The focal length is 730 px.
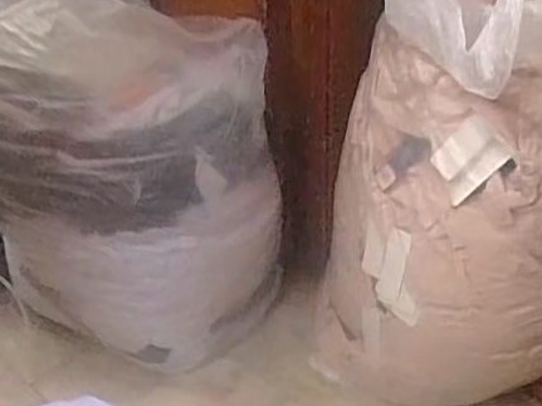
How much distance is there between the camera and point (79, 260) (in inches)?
50.90

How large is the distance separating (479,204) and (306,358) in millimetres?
490

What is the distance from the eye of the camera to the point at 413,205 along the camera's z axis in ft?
3.735

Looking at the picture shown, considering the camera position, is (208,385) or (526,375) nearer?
(526,375)

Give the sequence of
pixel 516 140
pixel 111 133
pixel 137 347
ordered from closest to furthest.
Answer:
pixel 516 140 → pixel 111 133 → pixel 137 347

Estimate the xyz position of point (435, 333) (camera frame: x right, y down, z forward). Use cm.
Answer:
(25.7, 20.4, 113.0)

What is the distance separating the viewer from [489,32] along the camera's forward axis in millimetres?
838

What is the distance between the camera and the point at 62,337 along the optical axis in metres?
1.473

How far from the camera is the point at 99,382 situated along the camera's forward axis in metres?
1.408

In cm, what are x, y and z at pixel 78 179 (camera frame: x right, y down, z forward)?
(-31.3, -3.9, 121.4)

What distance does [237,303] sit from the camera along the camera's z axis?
1394 millimetres

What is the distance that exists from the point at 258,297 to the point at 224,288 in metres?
0.080

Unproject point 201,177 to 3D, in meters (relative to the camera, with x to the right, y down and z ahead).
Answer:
(-0.113, -0.041, 1.210)

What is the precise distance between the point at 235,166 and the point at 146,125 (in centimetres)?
16.9

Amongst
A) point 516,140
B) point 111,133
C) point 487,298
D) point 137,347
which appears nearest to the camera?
point 516,140

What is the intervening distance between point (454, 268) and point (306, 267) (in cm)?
37.9

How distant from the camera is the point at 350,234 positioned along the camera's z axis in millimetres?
1282

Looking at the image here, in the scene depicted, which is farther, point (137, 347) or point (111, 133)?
point (137, 347)

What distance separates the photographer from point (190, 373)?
1395 mm

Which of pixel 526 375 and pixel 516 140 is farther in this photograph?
pixel 526 375

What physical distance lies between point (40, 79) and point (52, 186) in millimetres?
180

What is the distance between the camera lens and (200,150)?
118.6cm
